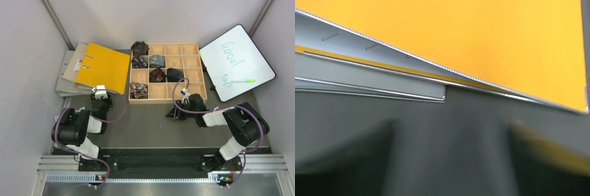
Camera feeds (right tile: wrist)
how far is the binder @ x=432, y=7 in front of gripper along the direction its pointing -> about 8.9 centimetres
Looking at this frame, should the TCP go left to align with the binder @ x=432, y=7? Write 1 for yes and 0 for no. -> 1
